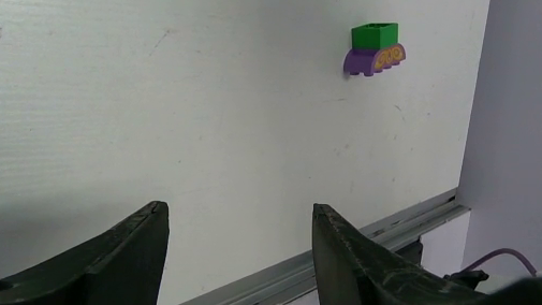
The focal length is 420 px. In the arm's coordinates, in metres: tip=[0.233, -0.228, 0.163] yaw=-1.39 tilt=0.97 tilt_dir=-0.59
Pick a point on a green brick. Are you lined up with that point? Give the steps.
Green brick: at (375, 37)
Going straight down, the gripper lands at: (70, 149)
Offset right in the image ≈ 0.276 m
Offset up in the image ≈ 0.071 m
Image right, in the arm's axes = (cos(yaw), sin(yaw)) = (cos(-1.39), sin(-1.39)) = (0.180, -0.984)
Image up, in the arm's axes = (-sin(yaw), cos(yaw)) = (0.984, 0.180)
Move = offset right × image right + offset up × image up = 0.276 × (0.180, -0.984) + 0.071 × (0.984, 0.180) = (0.120, -0.259) m
Goal = tip + move = (0.233, -0.228) + (0.120, -0.259) = (0.353, -0.487) m
Distance to move = √(0.120² + (-0.259)²) = 0.285 m
Lined up (within 0.02 m)? 0.285 ≥ 0.02, so no
